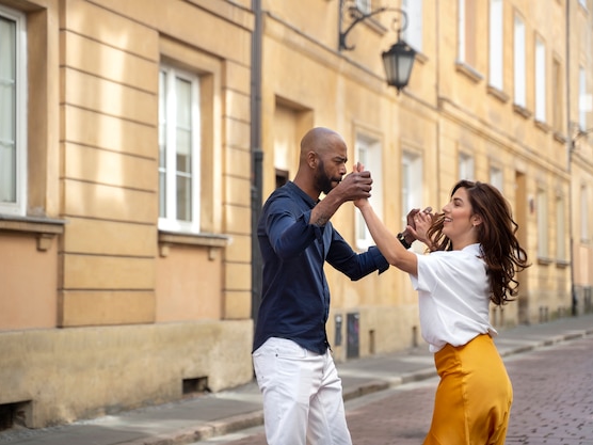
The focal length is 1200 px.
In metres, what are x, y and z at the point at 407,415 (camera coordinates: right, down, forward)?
(0.98, 1.70, 10.58)

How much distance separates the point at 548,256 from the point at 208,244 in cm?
1995

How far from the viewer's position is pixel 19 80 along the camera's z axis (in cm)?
982

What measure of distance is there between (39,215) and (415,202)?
36.1ft

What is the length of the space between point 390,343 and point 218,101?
6454 millimetres

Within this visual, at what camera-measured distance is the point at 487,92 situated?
82.4ft

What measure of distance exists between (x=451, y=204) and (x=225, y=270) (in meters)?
8.44

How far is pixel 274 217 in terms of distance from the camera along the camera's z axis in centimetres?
447

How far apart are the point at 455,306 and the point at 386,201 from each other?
14.1 meters

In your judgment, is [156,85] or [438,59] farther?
[438,59]

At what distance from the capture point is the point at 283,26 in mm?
14386

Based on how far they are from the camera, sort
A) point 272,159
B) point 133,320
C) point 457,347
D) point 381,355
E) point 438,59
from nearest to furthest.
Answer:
point 457,347
point 133,320
point 272,159
point 381,355
point 438,59

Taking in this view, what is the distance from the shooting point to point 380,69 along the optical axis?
18.3 meters

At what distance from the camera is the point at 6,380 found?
9002 mm

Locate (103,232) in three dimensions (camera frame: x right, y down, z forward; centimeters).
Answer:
(-167, 8, 1044)

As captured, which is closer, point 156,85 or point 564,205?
point 156,85

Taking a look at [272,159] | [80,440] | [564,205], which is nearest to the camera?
[80,440]

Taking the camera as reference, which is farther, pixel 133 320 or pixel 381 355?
pixel 381 355

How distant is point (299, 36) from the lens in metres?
15.0

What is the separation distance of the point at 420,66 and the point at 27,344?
12.3m

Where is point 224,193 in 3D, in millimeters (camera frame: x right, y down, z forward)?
(-762, -305, 12744)

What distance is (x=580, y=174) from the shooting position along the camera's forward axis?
3612 centimetres

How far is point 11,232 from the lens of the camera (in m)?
9.24
